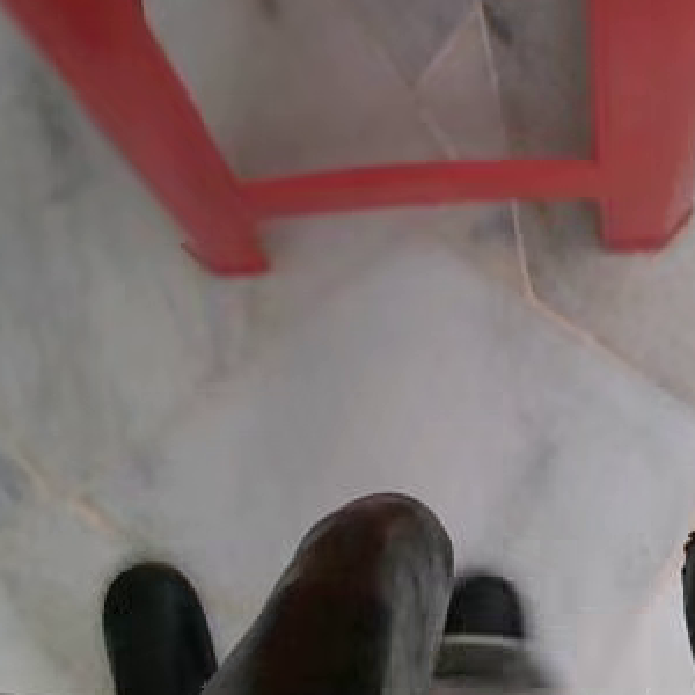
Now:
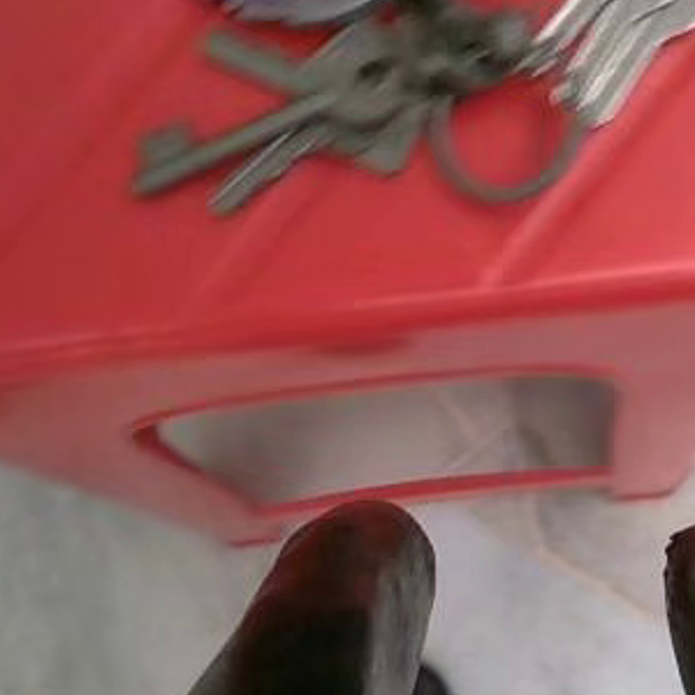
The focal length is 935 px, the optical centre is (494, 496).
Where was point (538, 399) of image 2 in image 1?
[535, 140]
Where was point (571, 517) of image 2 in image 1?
[560, 267]
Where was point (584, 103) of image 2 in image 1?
out of view
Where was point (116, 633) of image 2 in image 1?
[99, 356]
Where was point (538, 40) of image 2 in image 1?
out of view
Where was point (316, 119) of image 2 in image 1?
out of view
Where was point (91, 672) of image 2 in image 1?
[72, 395]
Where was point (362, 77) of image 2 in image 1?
out of view
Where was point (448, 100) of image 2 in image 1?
out of view
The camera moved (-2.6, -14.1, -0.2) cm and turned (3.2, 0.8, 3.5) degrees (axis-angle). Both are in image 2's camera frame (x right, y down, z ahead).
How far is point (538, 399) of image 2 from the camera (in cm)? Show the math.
Match in image 1: (535, 140)
Lens distortion: small
Corrected for the turn = (535, 140) rotated by (-3.2, -0.8, -3.5) degrees = (501, 197)
Parallax in y = 197 - 399 = -202 px
Pixels from centre = 197 - 496 = -299 px
Depth = (focal length × move down - pixels from centre × move ahead) / parallax = (935 × (-14.1) - (-299) × (-0.2)) / (-202) = (-13183.5 - 59.8) / (-202) = -13243.3 / (-202) = 65.6 cm
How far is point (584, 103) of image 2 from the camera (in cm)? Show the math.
Match in image 1: out of view, so can't triangulate
Depth by eye ≈ 20.7 cm
